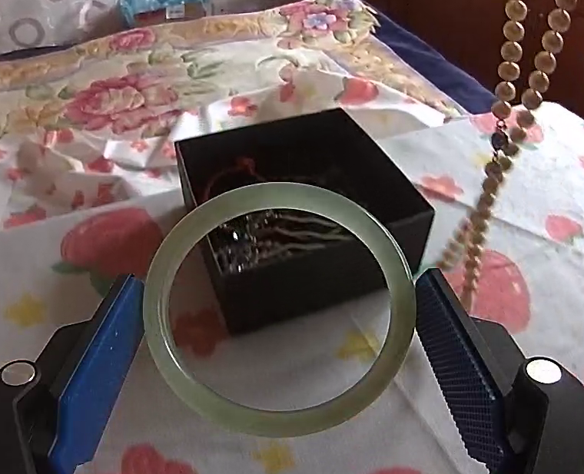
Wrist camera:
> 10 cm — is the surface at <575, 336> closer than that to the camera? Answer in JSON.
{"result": false}
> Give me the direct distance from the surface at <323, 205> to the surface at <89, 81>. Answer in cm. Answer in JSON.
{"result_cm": 115.3}
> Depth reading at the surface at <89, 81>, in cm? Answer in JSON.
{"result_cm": 108.9}
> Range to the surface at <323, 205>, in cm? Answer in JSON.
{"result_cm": 14.0}
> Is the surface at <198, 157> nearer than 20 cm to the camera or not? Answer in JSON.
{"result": false}
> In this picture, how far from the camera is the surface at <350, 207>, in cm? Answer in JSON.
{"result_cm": 13.9}
